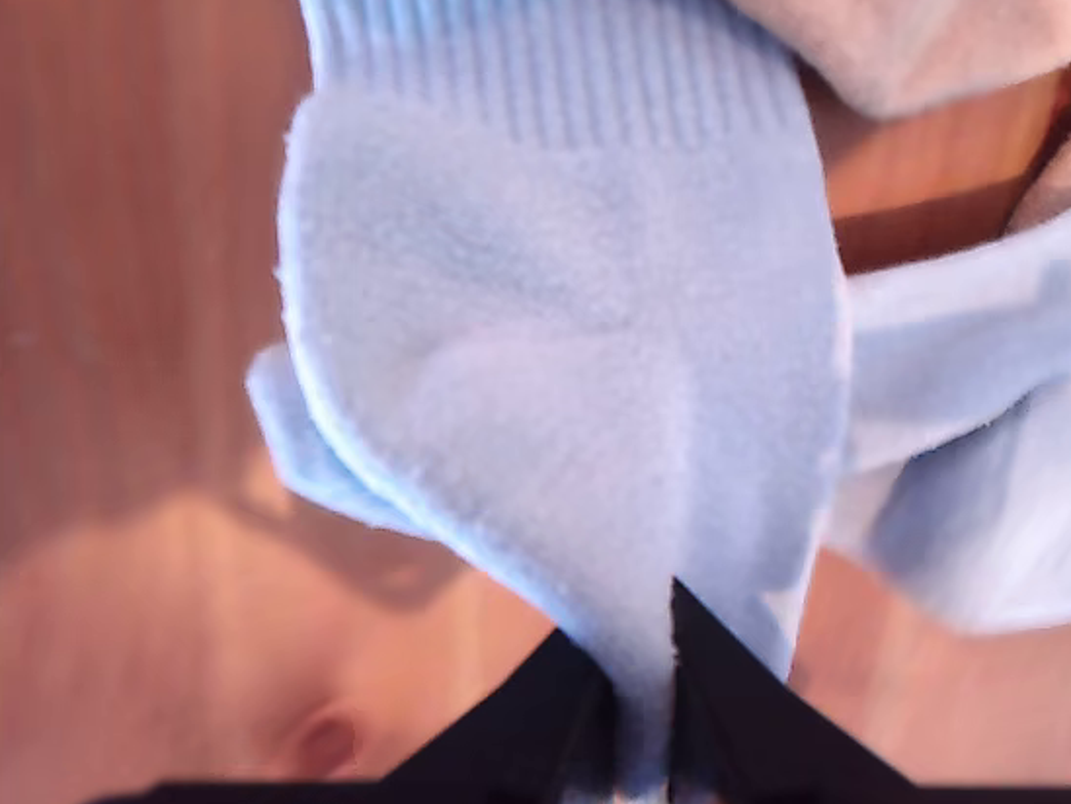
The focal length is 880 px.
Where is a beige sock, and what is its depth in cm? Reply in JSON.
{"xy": [910, 30], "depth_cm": 12.8}
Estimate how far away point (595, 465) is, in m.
0.11
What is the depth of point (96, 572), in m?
0.14
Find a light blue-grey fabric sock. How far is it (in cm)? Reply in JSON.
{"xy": [562, 361], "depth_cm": 11.6}
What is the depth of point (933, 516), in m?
0.16
